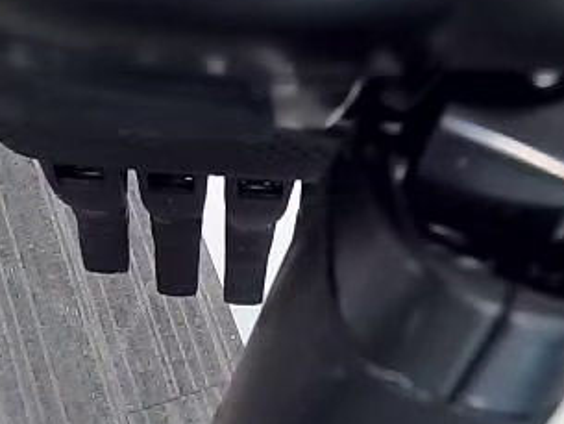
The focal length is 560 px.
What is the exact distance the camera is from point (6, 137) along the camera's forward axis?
0.08 metres

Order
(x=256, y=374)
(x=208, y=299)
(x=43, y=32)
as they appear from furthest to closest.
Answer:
1. (x=208, y=299)
2. (x=256, y=374)
3. (x=43, y=32)

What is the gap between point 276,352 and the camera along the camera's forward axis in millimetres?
66

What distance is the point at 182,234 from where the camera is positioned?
0.14 metres

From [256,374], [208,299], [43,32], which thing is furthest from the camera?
[208,299]

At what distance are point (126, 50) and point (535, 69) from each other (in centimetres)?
3.6

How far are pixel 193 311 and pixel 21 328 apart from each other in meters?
0.18

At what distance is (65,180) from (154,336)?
522mm

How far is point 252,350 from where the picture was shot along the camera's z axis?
0.07 meters

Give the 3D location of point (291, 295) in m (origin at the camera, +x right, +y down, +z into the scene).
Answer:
(0.001, 0.010, 0.064)

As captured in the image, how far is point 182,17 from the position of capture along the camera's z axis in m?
0.05

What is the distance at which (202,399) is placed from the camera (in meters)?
0.58

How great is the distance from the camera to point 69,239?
632 millimetres

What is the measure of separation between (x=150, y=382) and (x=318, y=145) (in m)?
0.56

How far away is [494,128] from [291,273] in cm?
2.6

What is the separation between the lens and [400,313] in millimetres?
52

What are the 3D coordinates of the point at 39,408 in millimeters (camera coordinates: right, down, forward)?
(-247, 198, 538)

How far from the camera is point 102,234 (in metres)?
0.14

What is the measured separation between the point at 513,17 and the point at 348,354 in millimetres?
33

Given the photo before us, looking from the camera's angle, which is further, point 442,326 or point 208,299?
point 208,299

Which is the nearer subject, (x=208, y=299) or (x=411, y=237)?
(x=411, y=237)

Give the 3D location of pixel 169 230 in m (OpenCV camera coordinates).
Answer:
(-0.028, 0.005, 0.139)
